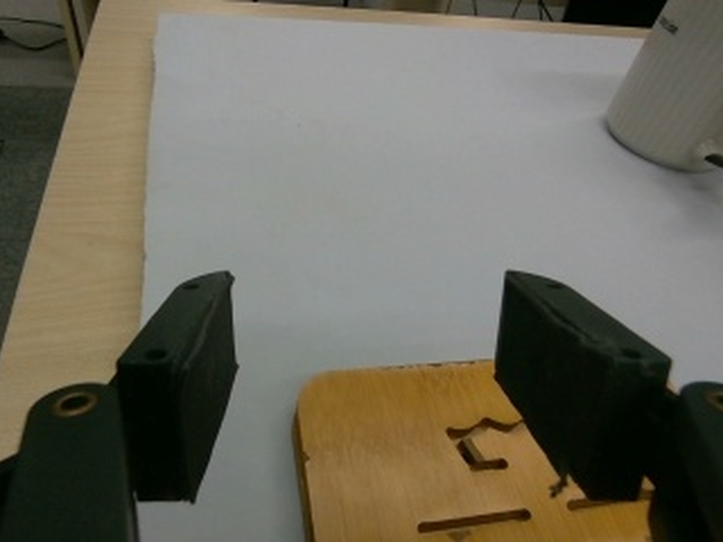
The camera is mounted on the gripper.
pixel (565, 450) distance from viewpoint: 8.0 cm
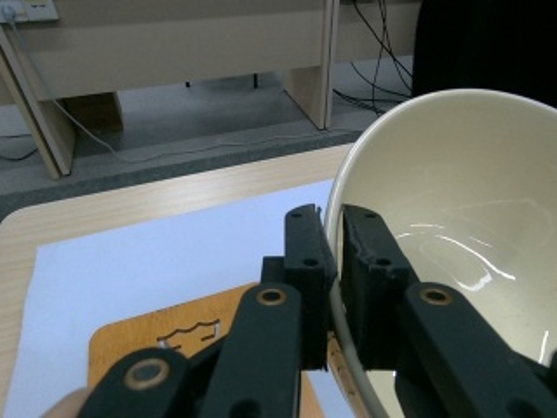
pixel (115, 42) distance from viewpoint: 138.7 cm
